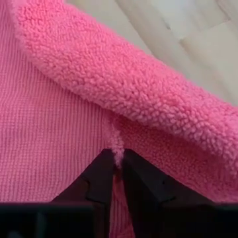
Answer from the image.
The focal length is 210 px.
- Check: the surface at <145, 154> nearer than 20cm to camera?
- yes
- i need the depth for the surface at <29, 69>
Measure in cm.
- 12.3cm
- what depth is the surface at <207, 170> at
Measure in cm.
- 10.3cm
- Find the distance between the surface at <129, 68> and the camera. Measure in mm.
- 108mm
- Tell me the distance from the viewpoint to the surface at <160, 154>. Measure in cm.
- 11.0cm
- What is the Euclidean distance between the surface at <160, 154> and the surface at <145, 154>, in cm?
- 0.8cm
